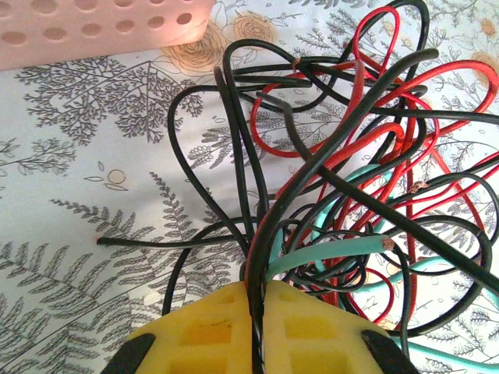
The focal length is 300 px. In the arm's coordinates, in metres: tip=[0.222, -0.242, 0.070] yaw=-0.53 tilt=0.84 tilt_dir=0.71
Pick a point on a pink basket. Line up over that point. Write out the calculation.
Pink basket: pixel (42, 31)
Going straight down, the gripper lands at: (257, 298)
Error right in the image ≈ -0.083 m
Error up in the image ≈ 0.107 m
Image right, in the arm's axes = (cos(yaw), sin(yaw)) = (cos(-0.53), sin(-0.53)) = (0.863, -0.506)
Image up, in the arm's axes = (-sin(yaw), cos(yaw)) = (0.506, 0.863)
Move = error right × image right + error up × image up = -0.083 × (0.863, -0.506) + 0.107 × (0.506, 0.863) = (-0.017, 0.134) m
New position = tip + move = (0.222, -0.242) + (-0.017, 0.134) = (0.205, -0.108) m
Length of the move = √((-0.017)² + 0.134²) = 0.135 m
Already lined up (within 0.02 m)? 0.135 ≥ 0.02, so no
